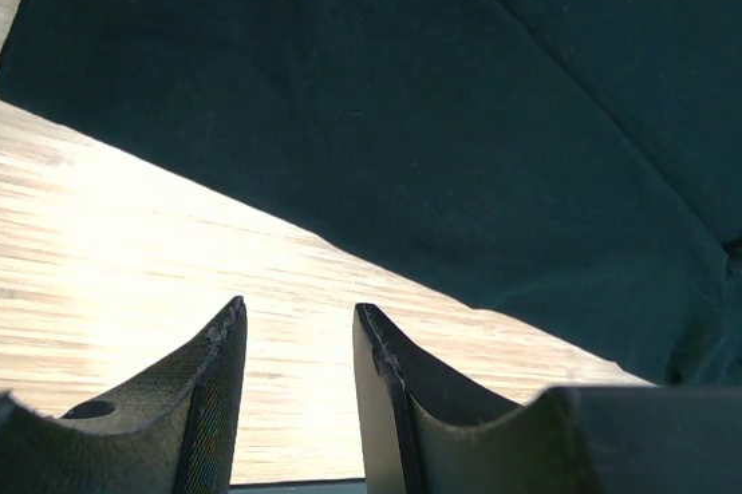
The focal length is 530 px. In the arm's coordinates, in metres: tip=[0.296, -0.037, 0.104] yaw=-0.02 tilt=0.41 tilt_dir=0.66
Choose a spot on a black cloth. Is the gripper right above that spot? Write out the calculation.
Black cloth: pixel (493, 105)
Where the gripper would land: (234, 164)
Offset right in the image ≈ 0.120 m
Offset up in the image ≈ 0.014 m
Image right, in the arm's axes = (cos(yaw), sin(yaw)) = (cos(-0.02), sin(-0.02)) = (1.000, -0.020)
Image up, in the arm's axes = (-sin(yaw), cos(yaw)) = (0.020, 1.000)
Move = offset right × image right + offset up × image up = 0.120 × (1.000, -0.020) + 0.014 × (0.020, 1.000) = (0.120, 0.012) m
Goal = tip + move = (0.296, -0.037) + (0.120, 0.012) = (0.416, -0.025) m
Distance to move = √(0.120² + 0.012²) = 0.121 m
Lined up (within 0.02 m)? 0.121 ≥ 0.02, so no
